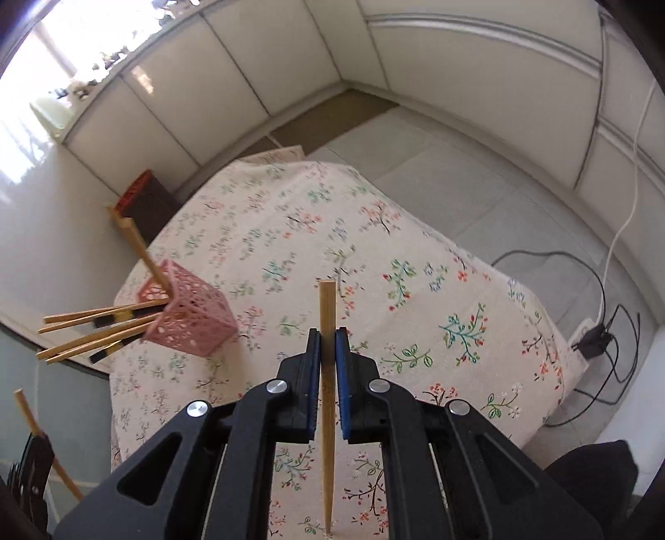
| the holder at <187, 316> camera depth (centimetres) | 23.4 |
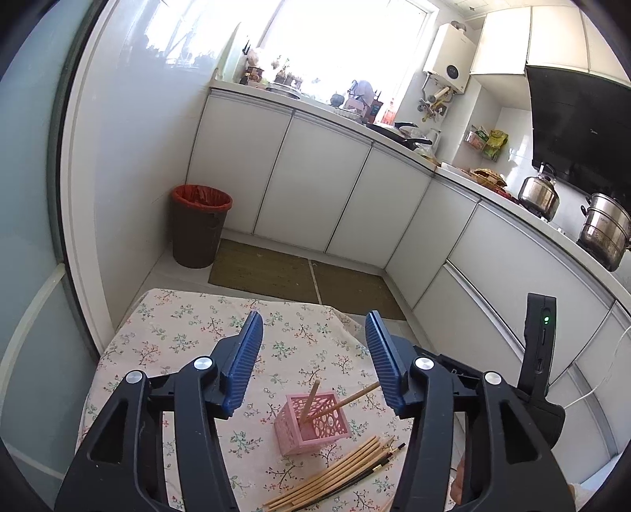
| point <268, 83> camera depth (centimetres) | 122.2 |
